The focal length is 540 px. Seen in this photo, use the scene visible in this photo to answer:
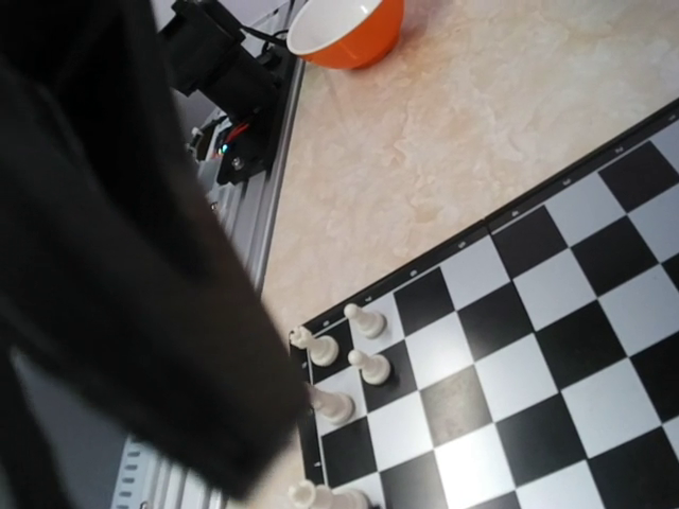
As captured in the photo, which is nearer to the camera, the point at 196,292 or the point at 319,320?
the point at 196,292

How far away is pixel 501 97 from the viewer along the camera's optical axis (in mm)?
350

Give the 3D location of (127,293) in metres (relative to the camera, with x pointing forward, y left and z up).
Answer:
(0.038, 0.015, -0.003)

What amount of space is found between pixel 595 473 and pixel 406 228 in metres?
0.19

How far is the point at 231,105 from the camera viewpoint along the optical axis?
0.53 m

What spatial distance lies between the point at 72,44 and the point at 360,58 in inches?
15.92

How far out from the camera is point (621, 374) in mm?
204

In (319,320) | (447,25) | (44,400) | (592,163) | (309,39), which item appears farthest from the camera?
(44,400)

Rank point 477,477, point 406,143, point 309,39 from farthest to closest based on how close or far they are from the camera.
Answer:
point 309,39, point 406,143, point 477,477

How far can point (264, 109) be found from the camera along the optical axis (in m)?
0.53

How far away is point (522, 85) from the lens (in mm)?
343

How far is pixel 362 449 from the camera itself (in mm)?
266

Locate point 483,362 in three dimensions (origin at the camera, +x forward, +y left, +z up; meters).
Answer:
(0.248, -0.070, -0.051)

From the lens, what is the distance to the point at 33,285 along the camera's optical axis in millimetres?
34

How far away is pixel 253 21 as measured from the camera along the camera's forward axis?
713mm

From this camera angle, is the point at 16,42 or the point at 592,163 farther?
the point at 592,163

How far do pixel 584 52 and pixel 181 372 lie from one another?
1.190 feet

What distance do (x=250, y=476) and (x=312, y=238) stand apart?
1.203 feet

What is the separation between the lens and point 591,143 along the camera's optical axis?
28.7 centimetres

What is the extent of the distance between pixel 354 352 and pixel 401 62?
0.927 ft

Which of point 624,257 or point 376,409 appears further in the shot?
point 376,409

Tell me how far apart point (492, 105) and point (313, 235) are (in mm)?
159

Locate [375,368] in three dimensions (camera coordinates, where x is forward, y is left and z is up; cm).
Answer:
(27.5, -2.1, -5.8)
